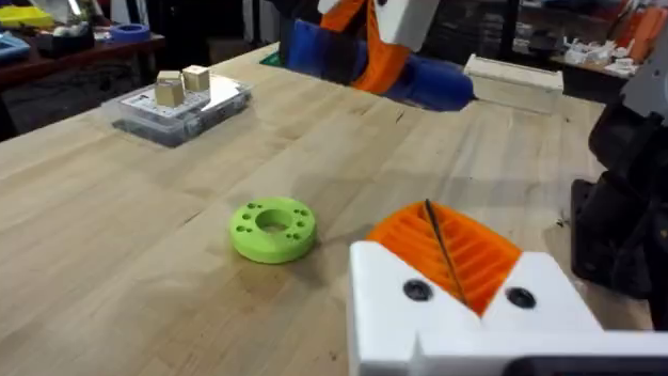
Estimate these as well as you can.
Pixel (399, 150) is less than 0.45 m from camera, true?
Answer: no
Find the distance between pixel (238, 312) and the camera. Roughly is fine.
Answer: 33 cm
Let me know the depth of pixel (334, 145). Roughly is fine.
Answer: 58 cm
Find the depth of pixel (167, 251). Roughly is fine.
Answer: 37 cm
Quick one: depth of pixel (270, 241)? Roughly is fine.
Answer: 37 cm
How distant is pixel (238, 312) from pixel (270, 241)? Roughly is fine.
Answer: 7 cm
